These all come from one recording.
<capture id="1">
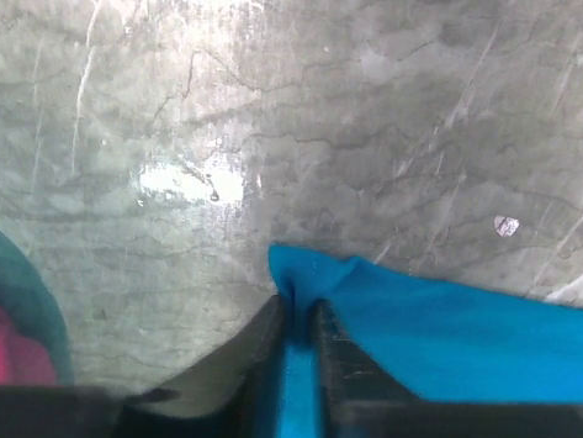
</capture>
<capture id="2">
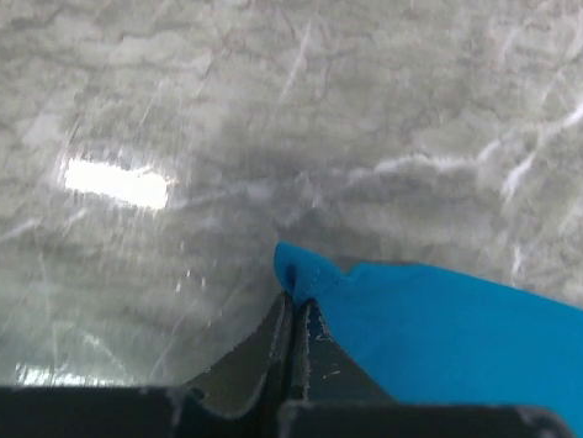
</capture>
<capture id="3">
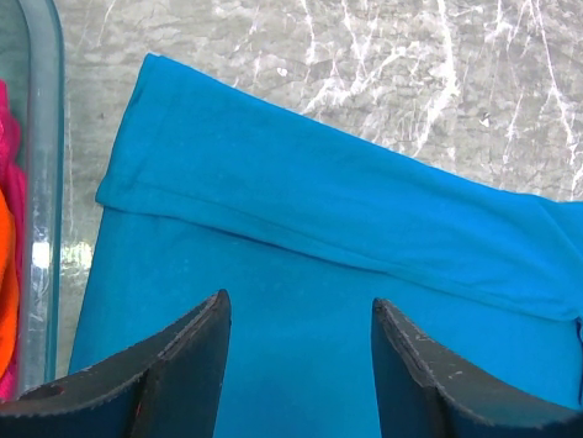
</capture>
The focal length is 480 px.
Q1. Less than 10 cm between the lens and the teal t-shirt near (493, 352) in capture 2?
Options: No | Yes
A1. No

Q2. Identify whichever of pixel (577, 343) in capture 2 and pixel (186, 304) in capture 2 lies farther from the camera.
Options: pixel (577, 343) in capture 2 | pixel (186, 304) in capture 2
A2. pixel (577, 343) in capture 2

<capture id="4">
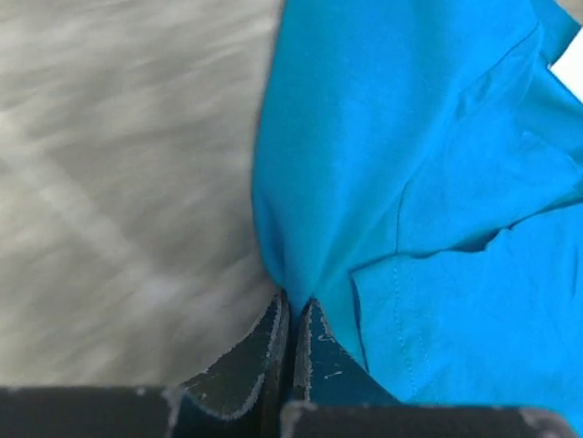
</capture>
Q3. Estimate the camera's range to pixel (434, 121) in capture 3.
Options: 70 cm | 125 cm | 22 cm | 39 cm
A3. 39 cm

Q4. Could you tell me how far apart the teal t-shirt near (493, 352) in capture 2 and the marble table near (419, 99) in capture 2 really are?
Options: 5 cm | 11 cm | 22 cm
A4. 11 cm

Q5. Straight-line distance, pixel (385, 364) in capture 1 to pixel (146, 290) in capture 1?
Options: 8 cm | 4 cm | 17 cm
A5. 8 cm

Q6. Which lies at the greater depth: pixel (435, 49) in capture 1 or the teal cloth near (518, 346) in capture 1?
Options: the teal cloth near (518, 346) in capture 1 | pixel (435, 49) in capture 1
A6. the teal cloth near (518, 346) in capture 1

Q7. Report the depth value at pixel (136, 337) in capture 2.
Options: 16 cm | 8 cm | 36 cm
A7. 16 cm

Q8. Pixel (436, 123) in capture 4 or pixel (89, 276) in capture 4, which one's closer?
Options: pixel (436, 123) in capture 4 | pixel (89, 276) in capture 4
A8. pixel (89, 276) in capture 4

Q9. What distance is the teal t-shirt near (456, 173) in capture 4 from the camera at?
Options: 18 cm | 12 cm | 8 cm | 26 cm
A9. 18 cm

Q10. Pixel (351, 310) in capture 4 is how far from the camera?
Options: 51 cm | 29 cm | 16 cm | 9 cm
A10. 16 cm

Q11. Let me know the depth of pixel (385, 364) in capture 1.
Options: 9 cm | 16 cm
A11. 16 cm

